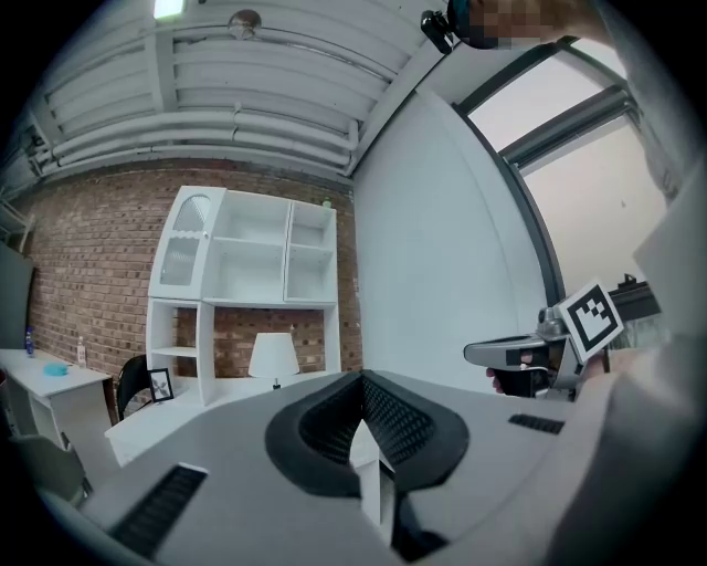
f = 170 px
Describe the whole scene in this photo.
This is a wide, fisheye view of a room with a brick wall, a pale plain wall and white beams and pipes across the ceiling. A white desk with a tall shelf unit and a white-shaded lamp stands against the bricks, with another white table to the left. On the right, a hand-held device with a black-and-white square marker is visible near a large dark-framed window.
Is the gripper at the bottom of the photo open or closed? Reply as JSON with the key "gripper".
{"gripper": "closed"}
Estimate, in the real 3D scene, the distance from the lamp seen at [272, 356] to the spot at [363, 216].
About 124.3 cm.
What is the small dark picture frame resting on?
The picture frame is on the white desk.
